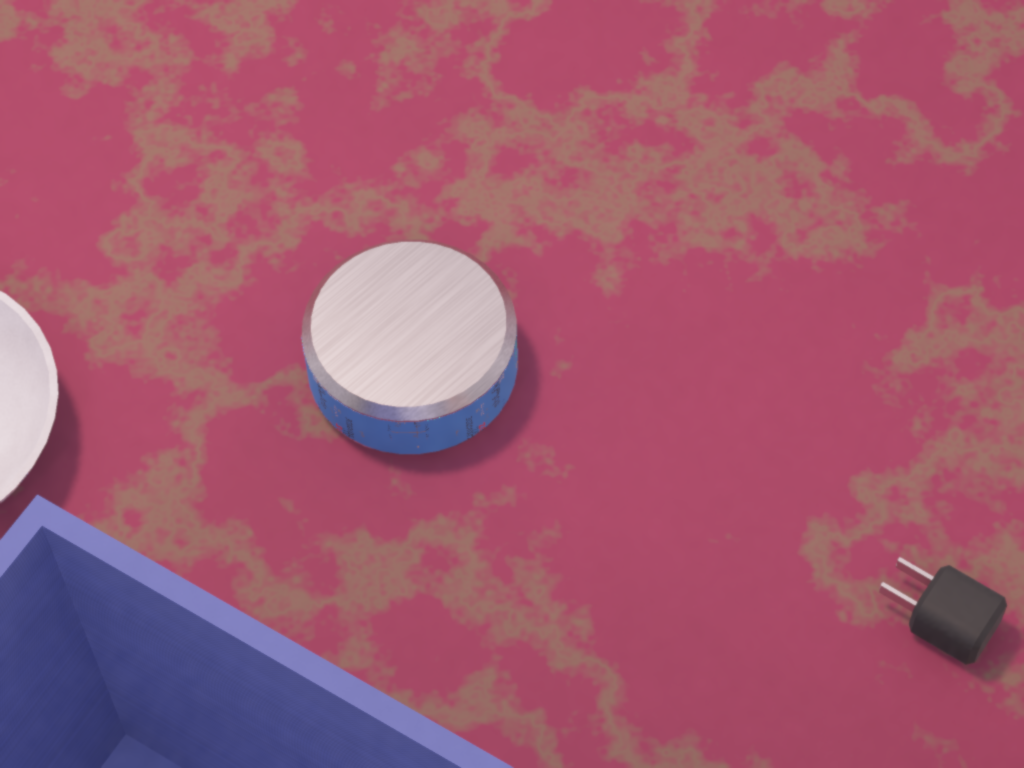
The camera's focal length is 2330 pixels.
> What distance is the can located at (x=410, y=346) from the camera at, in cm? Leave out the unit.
90.9
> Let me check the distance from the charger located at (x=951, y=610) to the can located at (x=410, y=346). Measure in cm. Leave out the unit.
23.0
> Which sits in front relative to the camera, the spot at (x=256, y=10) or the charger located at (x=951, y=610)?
charger located at (x=951, y=610)
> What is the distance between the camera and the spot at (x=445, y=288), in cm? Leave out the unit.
92.3
